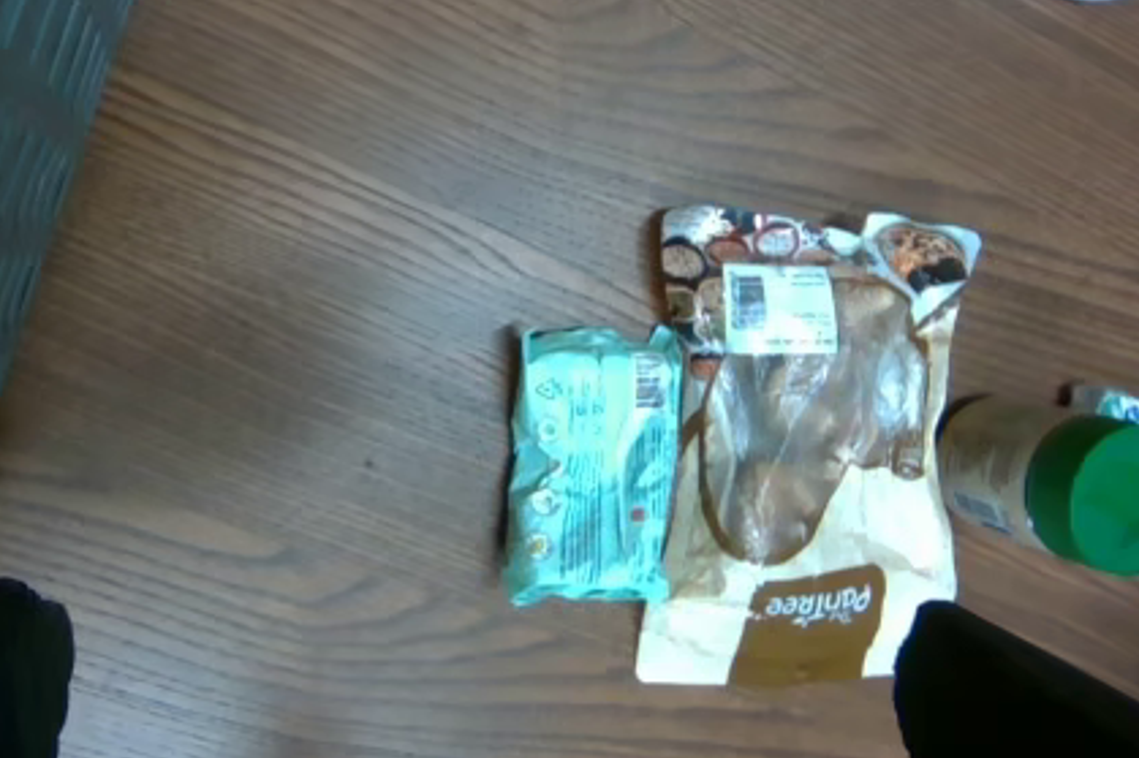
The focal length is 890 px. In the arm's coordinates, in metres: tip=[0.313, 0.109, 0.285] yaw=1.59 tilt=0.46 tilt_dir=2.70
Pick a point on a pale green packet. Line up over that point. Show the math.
Pale green packet: at (599, 379)
Going straight down, the gripper lands at: (328, 371)
Error right in the picture ≈ 0.114 m
Error up in the picture ≈ -0.003 m
Picture right, in the arm's axes = (cos(yaw), sin(yaw)) = (cos(1.59), sin(1.59)) = (-0.019, 1.000)
Picture up, in the arm's axes = (-sin(yaw), cos(yaw)) = (-1.000, -0.019)
Move = error right * picture right + error up * picture up = 0.114 * (-0.019, 1.000) + (-0.003) * (-1.000, -0.019) = (0.001, 0.114) m
New position = tip + move = (0.313, 0.109) + (0.001, 0.114) = (0.314, 0.223) m
Length of the move = sqrt(0.001^2 + 0.114^2) = 0.114 m
Lined up before the move (within 0.02 m)? 0.114 >= 0.02, so no
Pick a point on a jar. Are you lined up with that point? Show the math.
Jar: at (1069, 479)
Going straight down, the gripper lands at: (328, 371)
Error right in the picture ≈ 0.300 m
Error up in the picture ≈ -0.042 m
Picture right, in the arm's axes = (cos(yaw), sin(yaw)) = (cos(1.59), sin(1.59)) = (-0.019, 1.000)
Picture up, in the arm's axes = (-sin(yaw), cos(yaw)) = (-1.000, -0.019)
Move = error right * picture right + error up * picture up = 0.300 * (-0.019, 1.000) + (-0.042) * (-1.000, -0.019) = (0.036, 0.301) m
New position = tip + move = (0.313, 0.109) + (0.036, 0.301) = (0.349, 0.410) m
Length of the move = sqrt(0.036^2 + 0.301^2) = 0.303 m
Lined up (within 0.02 m)? 0.303 >= 0.02, so no
